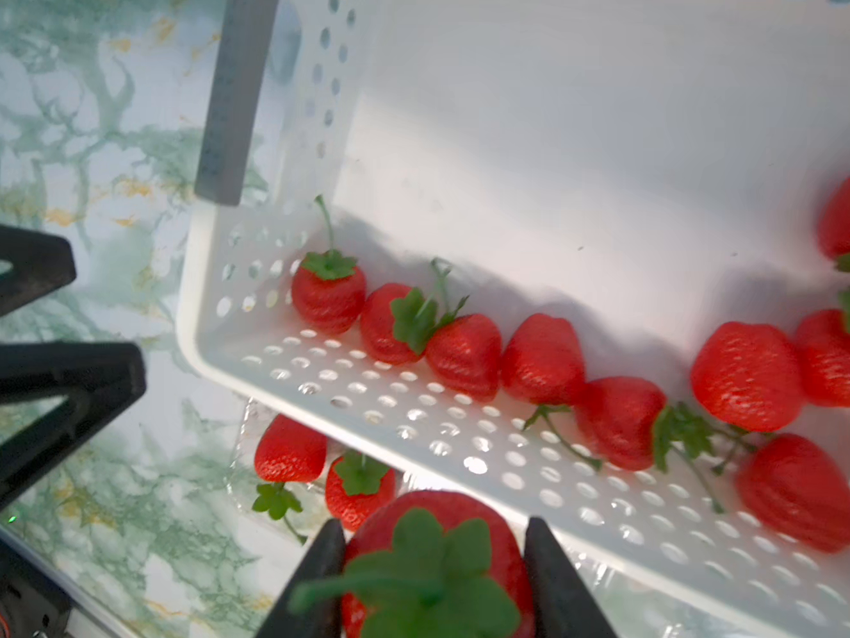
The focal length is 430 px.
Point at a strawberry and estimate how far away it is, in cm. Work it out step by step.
Location: (792, 485)
Edges: (775, 530), (837, 466)
Size in the image = sqrt((837 - 775)**2 + (530 - 466)**2) = 89 px
True size ~ 3.4 cm
Distance from the camera = focal length * true size / size in the image = 430 * 3.4 / 89 = 16.4 cm
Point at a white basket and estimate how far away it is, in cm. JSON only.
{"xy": [587, 110], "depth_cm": 20.6}
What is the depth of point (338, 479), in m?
0.23
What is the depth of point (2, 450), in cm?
9.4
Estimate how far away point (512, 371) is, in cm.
20.0
